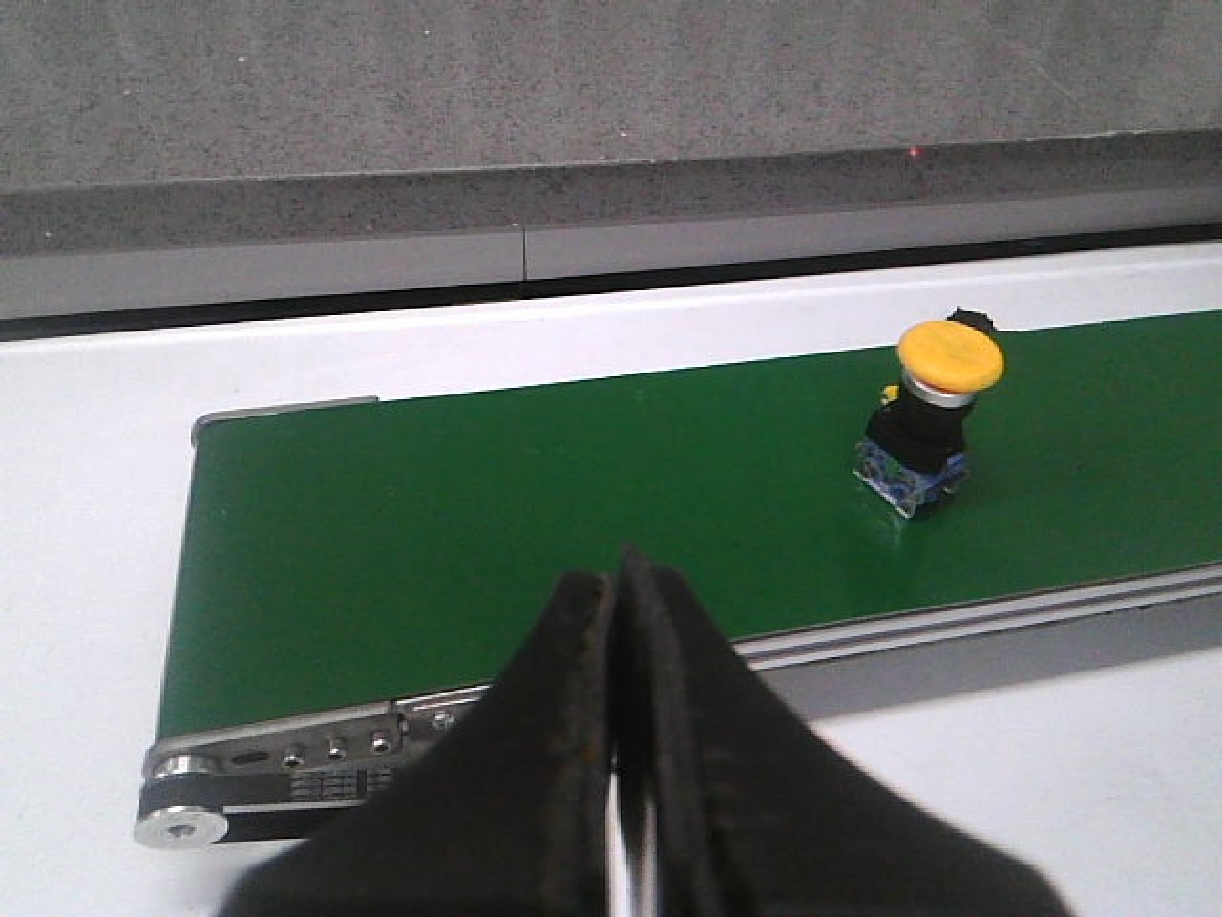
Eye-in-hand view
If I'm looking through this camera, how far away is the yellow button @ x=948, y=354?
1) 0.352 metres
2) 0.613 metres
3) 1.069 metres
1)
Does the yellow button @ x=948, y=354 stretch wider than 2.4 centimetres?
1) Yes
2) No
1)
